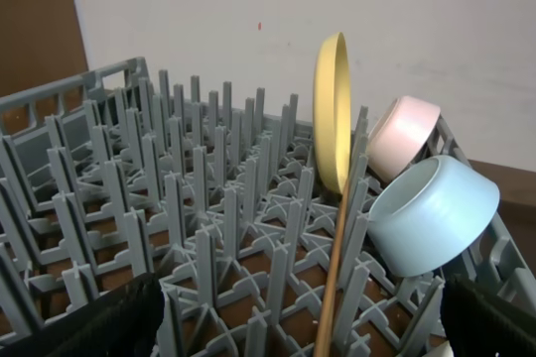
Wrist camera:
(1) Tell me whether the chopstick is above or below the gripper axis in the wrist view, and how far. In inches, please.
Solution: Down: 4.9 in
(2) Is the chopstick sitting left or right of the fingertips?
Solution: Right
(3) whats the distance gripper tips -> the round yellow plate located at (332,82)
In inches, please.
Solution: 9.2 in
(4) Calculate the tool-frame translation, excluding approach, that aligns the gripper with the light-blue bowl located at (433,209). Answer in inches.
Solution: Right: 4.0 in; down: 2.1 in
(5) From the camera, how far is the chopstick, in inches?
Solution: 8.8 in
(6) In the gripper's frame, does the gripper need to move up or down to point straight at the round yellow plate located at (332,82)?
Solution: Up
